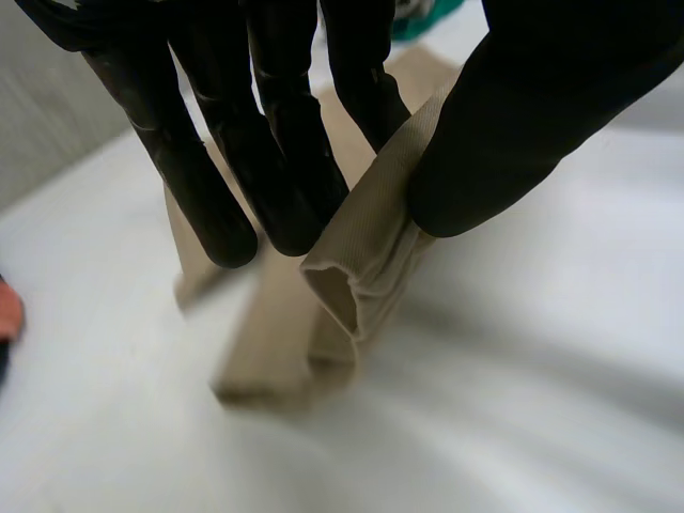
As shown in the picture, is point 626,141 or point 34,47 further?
point 34,47

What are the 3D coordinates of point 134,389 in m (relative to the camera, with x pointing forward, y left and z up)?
(0.338, 0.169, -0.105)

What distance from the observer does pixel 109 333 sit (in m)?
0.391

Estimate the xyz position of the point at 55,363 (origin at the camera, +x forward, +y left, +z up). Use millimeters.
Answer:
(383, 266, -96)

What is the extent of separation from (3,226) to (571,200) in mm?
778

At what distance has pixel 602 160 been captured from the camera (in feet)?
1.184

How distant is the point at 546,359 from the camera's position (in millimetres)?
258

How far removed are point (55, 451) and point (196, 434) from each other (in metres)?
0.119

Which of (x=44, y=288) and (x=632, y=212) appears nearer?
(x=632, y=212)

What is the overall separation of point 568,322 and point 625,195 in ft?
0.430

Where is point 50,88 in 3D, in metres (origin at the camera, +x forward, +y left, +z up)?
(0.684, 0.481, 0.283)

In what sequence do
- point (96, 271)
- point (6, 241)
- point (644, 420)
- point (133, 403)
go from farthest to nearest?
point (6, 241), point (96, 271), point (133, 403), point (644, 420)

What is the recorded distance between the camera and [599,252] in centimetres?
29.8

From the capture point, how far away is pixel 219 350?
1.120ft

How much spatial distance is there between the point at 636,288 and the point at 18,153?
85.2 centimetres

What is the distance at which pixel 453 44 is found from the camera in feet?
2.071

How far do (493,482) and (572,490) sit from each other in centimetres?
3.8

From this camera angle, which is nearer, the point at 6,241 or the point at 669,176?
the point at 669,176

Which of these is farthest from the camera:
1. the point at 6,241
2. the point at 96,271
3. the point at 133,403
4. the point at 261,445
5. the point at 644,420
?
the point at 6,241

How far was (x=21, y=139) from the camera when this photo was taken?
678 mm

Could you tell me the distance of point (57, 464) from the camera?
0.308 metres

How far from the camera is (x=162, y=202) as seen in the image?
53.9 cm

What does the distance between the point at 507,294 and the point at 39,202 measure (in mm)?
728
